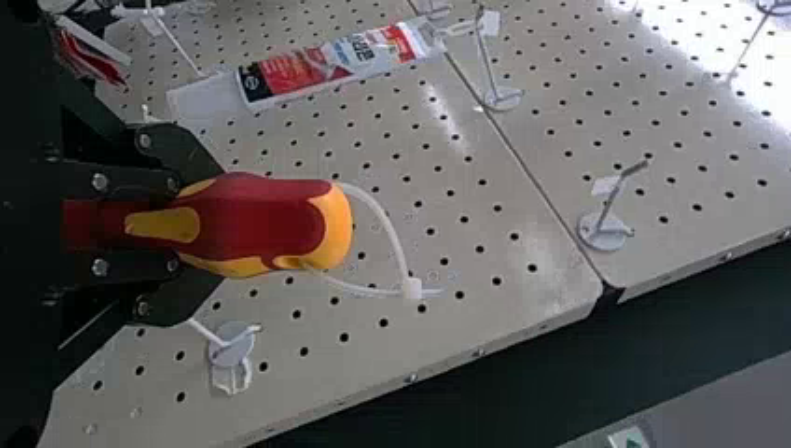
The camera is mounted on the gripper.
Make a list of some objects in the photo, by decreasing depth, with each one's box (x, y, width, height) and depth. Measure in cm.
metal pegboard hook: [474, 4, 50, 108]; 32.4 cm
metal pegboard hook: [576, 161, 73, 91]; 30.3 cm
metal pegboard hook: [187, 317, 76, 79]; 28.3 cm

